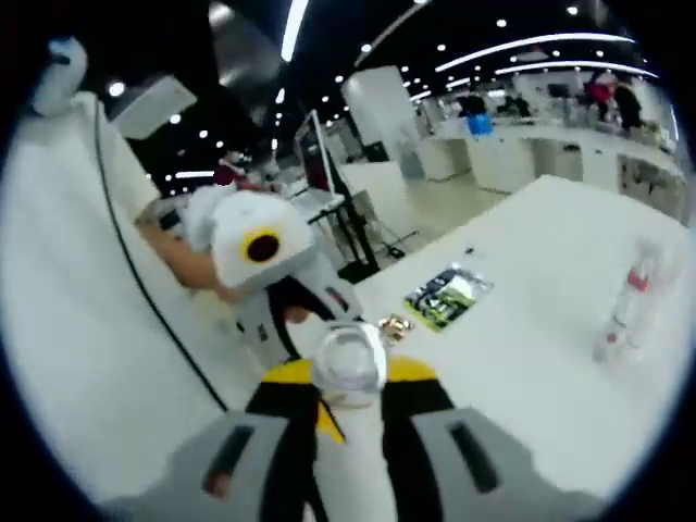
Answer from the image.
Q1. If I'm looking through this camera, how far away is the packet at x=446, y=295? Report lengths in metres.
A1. Somewhere near 0.40 metres.

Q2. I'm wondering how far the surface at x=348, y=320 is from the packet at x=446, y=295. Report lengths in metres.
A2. About 0.31 metres.

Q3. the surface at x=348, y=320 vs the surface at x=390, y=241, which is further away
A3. The surface at x=390, y=241 is the farther one.

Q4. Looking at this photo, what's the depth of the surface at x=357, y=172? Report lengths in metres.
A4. Looks like 2.15 metres.

